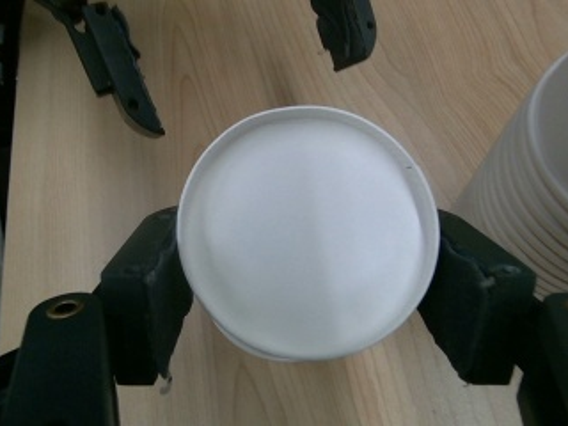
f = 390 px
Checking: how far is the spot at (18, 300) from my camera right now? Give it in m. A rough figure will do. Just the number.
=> 0.21
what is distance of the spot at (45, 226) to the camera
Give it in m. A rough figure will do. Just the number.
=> 0.22
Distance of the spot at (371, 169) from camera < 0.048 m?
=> no
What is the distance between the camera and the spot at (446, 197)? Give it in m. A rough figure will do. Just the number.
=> 0.20
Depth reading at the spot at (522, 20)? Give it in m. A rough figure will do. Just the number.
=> 0.24
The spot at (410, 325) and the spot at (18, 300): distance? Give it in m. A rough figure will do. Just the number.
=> 0.21
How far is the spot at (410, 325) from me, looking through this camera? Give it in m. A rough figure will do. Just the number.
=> 0.18
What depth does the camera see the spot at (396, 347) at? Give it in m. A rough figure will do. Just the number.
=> 0.17
